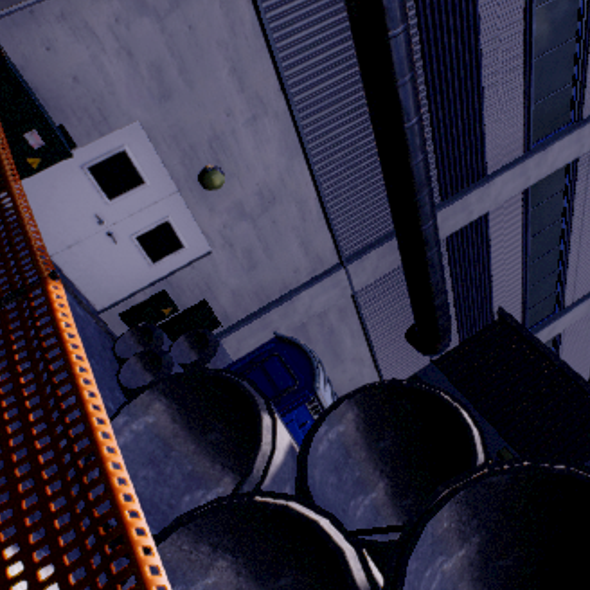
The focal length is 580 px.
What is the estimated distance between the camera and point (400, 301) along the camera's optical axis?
15793 millimetres

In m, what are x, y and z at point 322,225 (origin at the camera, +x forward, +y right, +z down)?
(13.07, 0.70, -1.53)

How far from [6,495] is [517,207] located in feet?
47.7

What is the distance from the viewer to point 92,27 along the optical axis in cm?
916

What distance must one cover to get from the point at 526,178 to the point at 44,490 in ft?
48.3

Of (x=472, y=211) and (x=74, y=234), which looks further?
(x=472, y=211)

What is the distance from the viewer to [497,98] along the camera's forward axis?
1315cm

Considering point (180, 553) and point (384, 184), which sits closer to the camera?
point (180, 553)

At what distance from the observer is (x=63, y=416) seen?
3041 mm

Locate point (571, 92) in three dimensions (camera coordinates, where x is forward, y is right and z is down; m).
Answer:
(14.29, 7.17, -5.24)

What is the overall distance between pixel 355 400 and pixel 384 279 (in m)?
8.78

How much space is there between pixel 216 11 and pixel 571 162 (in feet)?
35.6

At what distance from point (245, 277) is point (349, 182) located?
121 inches

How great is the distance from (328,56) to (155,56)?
3.06 meters

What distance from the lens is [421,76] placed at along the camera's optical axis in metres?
12.0

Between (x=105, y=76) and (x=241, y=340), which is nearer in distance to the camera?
(x=105, y=76)

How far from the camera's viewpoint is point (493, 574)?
17.8ft

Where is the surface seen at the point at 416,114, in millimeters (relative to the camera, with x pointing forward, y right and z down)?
(10604, 2286, -3316)

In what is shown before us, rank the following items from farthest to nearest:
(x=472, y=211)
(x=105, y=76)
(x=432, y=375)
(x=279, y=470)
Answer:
(x=472, y=211) > (x=432, y=375) > (x=105, y=76) > (x=279, y=470)

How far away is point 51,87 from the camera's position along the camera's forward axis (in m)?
9.39

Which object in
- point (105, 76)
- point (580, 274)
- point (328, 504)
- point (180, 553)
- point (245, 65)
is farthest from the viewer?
point (580, 274)

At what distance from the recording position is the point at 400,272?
15.1 metres

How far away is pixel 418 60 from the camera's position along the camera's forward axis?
11702 mm
